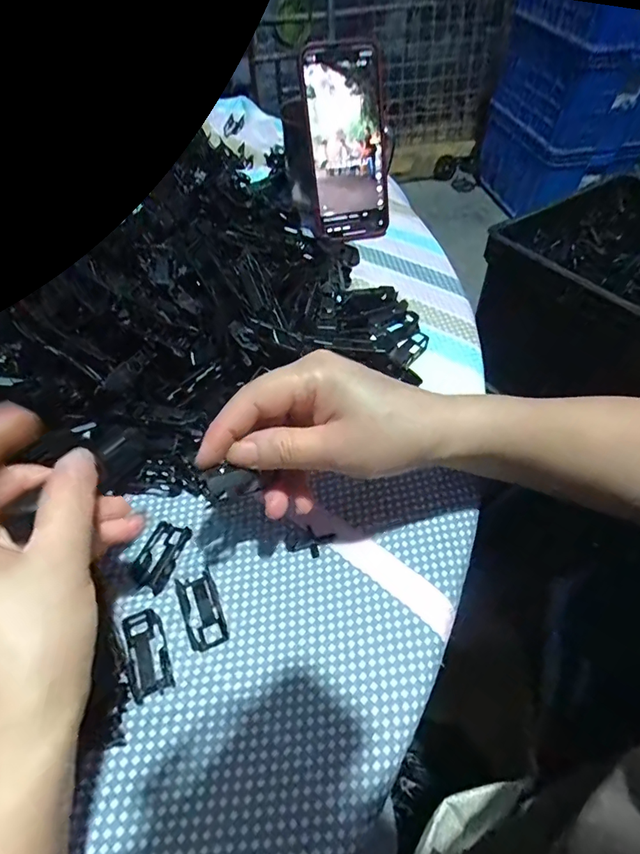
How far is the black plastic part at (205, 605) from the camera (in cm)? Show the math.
Opposite edges: (192, 579), (211, 648)
Actual size across the view ≈ 3.9 cm
Apparent size = √((211 - 192)² + (648 - 579)²) = 72 px
Focal length ≈ 450 px
Depth = focal length × actual size / apparent size = 450 × 3.9 / 72 = 24.4 cm
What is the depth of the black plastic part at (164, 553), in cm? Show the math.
Opposite edges: (171, 524), (138, 588)
Actual size across the view ≈ 4.3 cm
Apparent size = √((171 - 138)² + (588 - 524)²) = 72 px
Depth = focal length × actual size / apparent size = 450 × 4.3 / 72 = 26.9 cm
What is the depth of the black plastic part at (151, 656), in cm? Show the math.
Opposite edges: (137, 612), (153, 693)
Actual size across the view ≈ 4.2 cm
Apparent size = √((153 - 137)² + (693 - 612)²) = 83 px
Depth = focal length × actual size / apparent size = 450 × 4.2 / 83 = 22.8 cm
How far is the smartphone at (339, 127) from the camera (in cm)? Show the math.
Opposite edges: (338, 41), (353, 241)
Actual size across the view ≈ 19.0 cm
Apparent size = √((353 - 338)² + (241 - 41)²) = 201 px
Depth = focal length × actual size / apparent size = 450 × 19.0 / 201 = 42.5 cm
